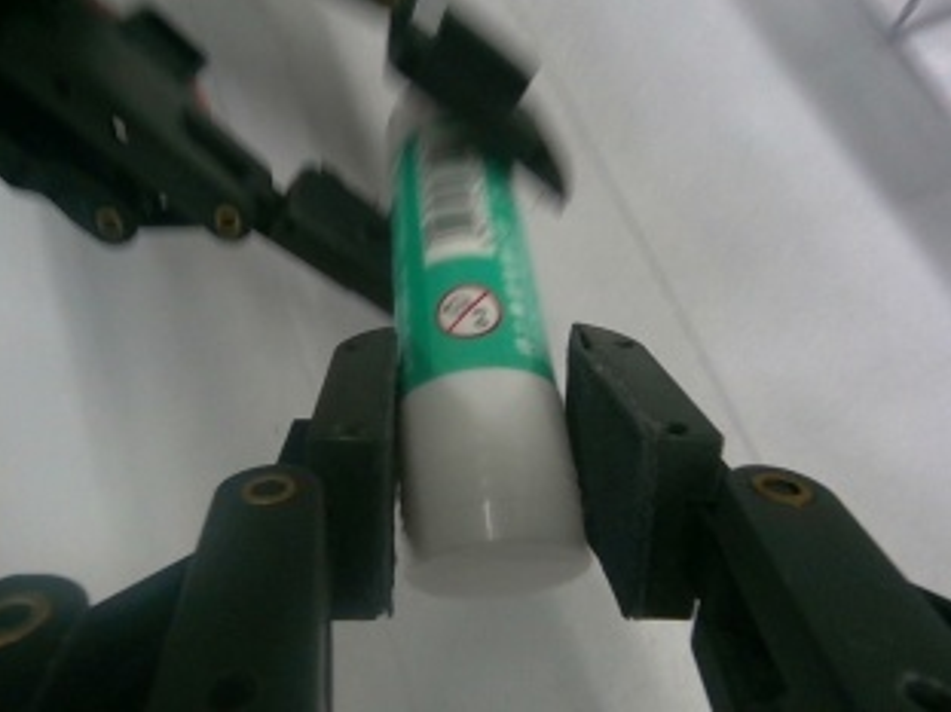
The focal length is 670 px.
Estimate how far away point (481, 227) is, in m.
0.093
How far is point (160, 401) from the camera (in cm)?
18.5
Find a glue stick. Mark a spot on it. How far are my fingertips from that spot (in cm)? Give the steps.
Where the fingertips would meet: pixel (476, 383), depth ≈ 11.2 cm
Glue stick: pixel (490, 484), depth ≈ 7.9 cm
Ahead = object depth − fingertip depth = 7.9 − 11.2 = -3.3 cm
Right of the fingertips ≈ -0.1 cm
Down from the fingertips ≈ 1.0 cm
Distance = √(ahead² + right² + down²) = √((-3.3)² + (-0.1)² + 1.0²) = 3.4 cm
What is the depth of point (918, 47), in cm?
16.1
